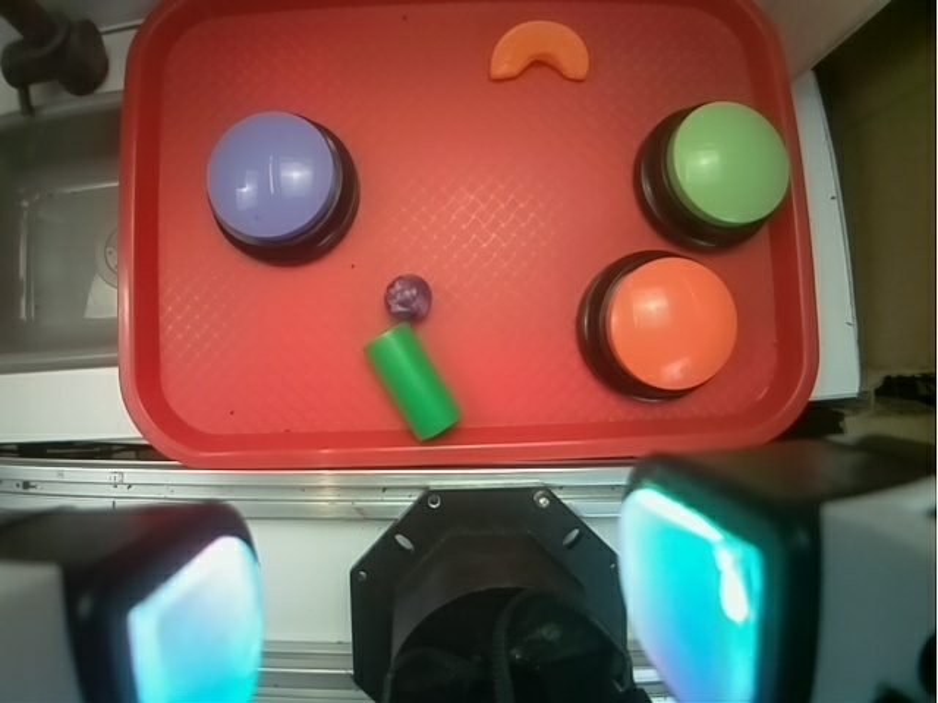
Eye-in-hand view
Which would a vertical shutter slit moving right-to-left across the frame expose last, the grey metal strip or the green button at x=726, y=160? the grey metal strip
Suppose the image is mirrored top-to-bottom; is the green button at x=726, y=160 then positioned lower in it than the orange wedge? no
If I stand where the camera is, which way do I move my hand to go from the grey metal strip to the green button at x=726, y=160, left or right? right
